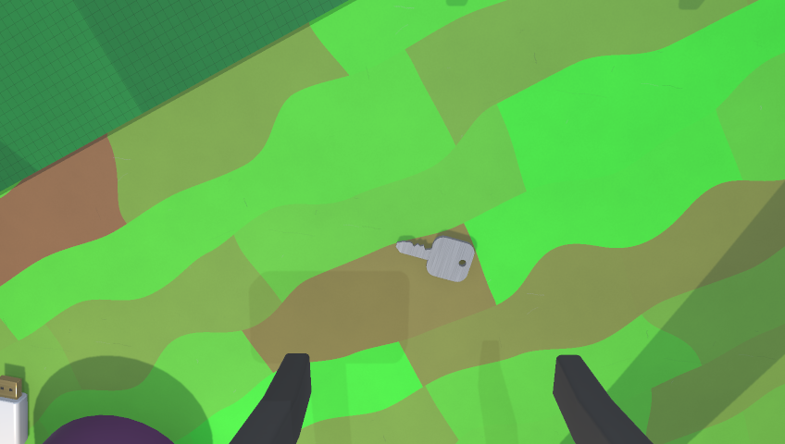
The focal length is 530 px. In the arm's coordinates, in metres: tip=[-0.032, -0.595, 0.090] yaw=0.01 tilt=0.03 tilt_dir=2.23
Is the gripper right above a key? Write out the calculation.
Key: pixel (442, 256)
Going straight down, the gripper lands at: (424, 257)
Error right in the picture ≈ 0.010 m
Error up in the picture ≈ 0.001 m
Picture right, in the arm's axes = (cos(yaw), sin(yaw)) = (cos(0.01), sin(0.01)) = (1.000, 0.010)
Picture up, in the arm's axes = (-sin(yaw), cos(yaw)) = (-0.010, 1.000)
Move = error right × picture right + error up × picture up = 0.010 × (1.000, 0.010) + 0.001 × (-0.010, 1.000) = (0.010, 0.001) m
Target = tip + move = (-0.032, -0.595) + (0.010, 0.001) = (-0.022, -0.594) m
Length of the move = √(0.010² + 0.001²) = 0.010 m
Lined up (within 0.02 m)? 0.010 < 0.02, so yes
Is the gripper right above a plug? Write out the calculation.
Plug: pixel (13, 411)
Going straight down, the gripper lands at: (424, 257)
Error right in the picture ≈ -0.240 m
Error up in the picture ≈ -0.097 m
Picture right, in the arm's axes = (cos(yaw), sin(yaw)) = (cos(0.01), sin(0.01)) = (1.000, 0.010)
Picture up, in the arm's axes = (-sin(yaw), cos(yaw)) = (-0.010, 1.000)
Move = error right × picture right + error up × picture up = -0.240 × (1.000, 0.010) + (-0.097) × (-0.010, 1.000) = (-0.239, -0.099) m
Target = tip + move = (-0.032, -0.595) + (-0.239, -0.099) = (-0.271, -0.694) m
Length of the move = √((-0.239)² + (-0.099)²) = 0.259 m
Lined up (within 0.02 m)? 0.259 ≥ 0.02, so no
